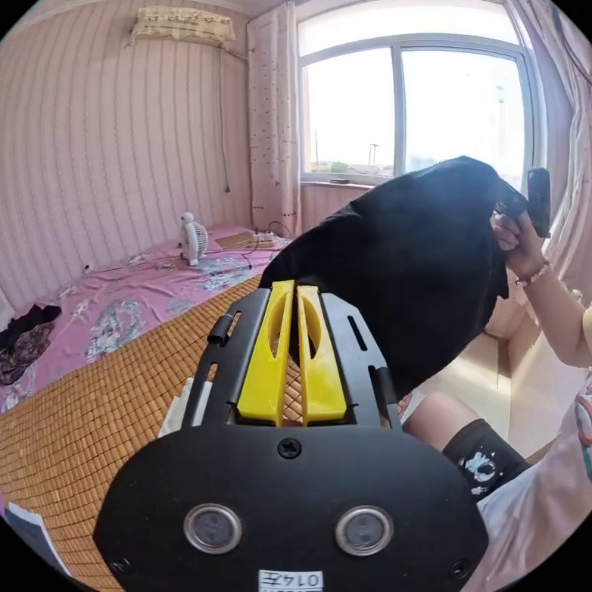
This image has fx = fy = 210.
What's the straight distance from pixel (196, 216) over to pixel (229, 209)? Answer in feet. Just the number.
1.2
Distance of pixel (351, 379) relative to pixel (269, 130)? Answer in feet. Just the number.
7.6
Taking pixel (351, 379) as the closer one, how much farther is pixel (229, 209)? Answer in feet. Just the number.
6.5
